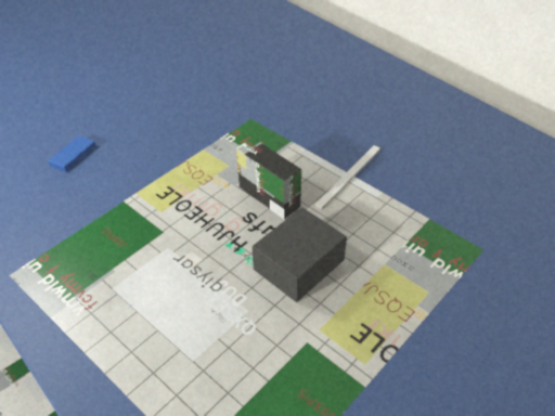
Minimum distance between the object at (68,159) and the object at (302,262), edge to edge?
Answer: About 27.4 cm
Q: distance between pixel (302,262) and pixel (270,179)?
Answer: About 11.1 cm
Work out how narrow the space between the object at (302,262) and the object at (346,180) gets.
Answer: About 3.9 cm
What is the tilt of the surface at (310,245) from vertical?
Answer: About 90°
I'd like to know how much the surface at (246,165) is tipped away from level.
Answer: About 90°
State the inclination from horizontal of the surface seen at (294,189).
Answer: About 90°
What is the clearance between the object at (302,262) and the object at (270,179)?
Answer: About 2.5 cm
